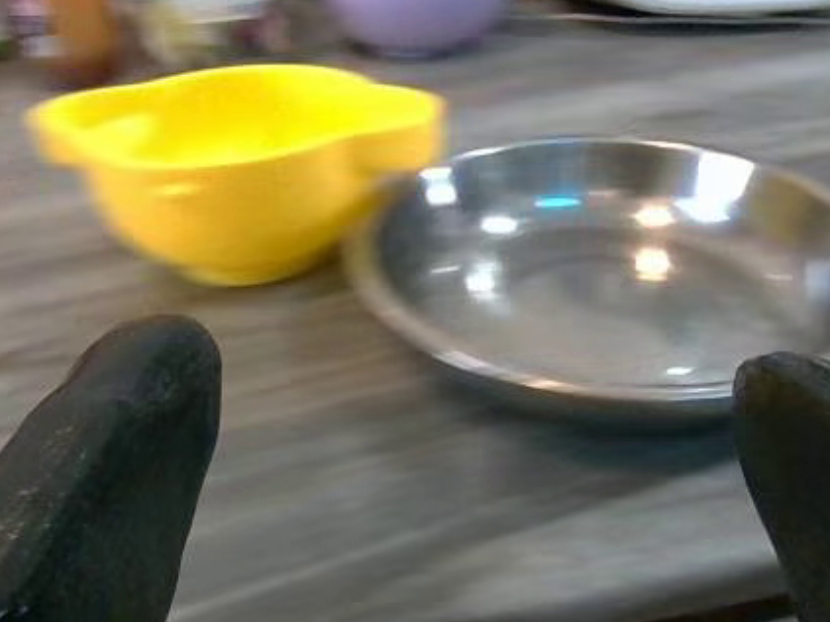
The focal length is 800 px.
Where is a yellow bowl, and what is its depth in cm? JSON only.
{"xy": [230, 173], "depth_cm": 23.9}
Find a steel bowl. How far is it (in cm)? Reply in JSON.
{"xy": [593, 279], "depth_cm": 27.4}
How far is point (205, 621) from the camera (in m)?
0.173
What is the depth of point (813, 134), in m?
0.390
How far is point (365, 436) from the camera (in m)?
0.219
